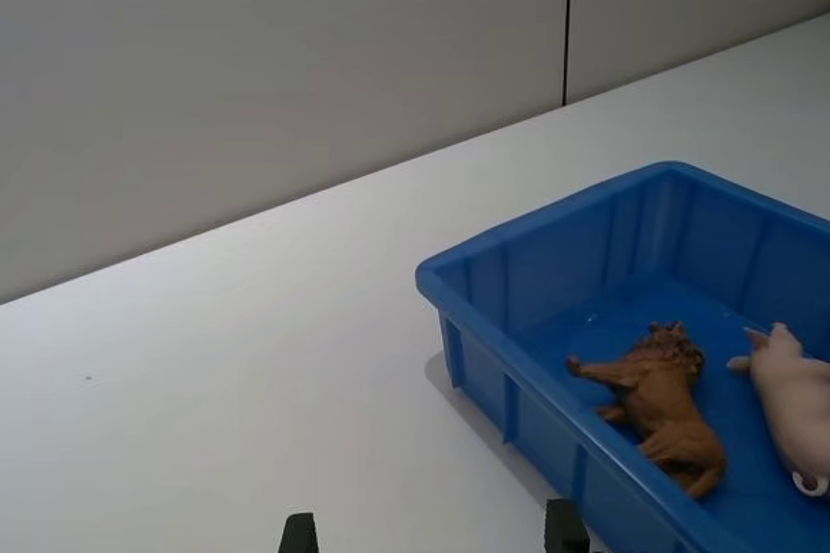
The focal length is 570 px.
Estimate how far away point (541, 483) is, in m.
0.260
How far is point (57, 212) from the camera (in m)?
0.418
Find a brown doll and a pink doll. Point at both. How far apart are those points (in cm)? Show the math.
Brown doll: pixel (670, 409), depth ≈ 24.2 cm
Pink doll: pixel (806, 416), depth ≈ 22.9 cm
Difference across the image ≈ 5.0 cm
Depth difference = 24.2 − 22.9 = 1.3 cm
Distance = √(difference across the image² + depth difference²) = √(5.0² + 1.3²) = 5.2 cm
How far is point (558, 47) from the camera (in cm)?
55.5
